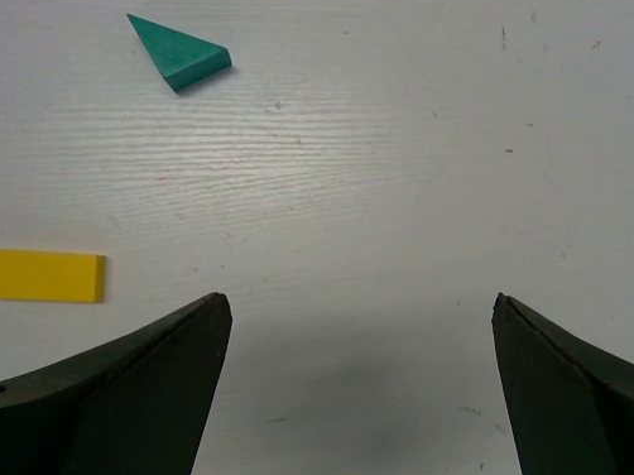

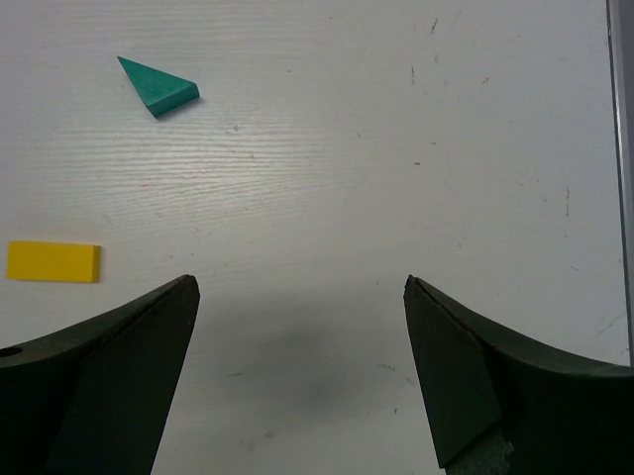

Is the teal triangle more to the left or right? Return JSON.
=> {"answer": "left"}
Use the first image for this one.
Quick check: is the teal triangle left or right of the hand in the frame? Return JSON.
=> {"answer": "left"}
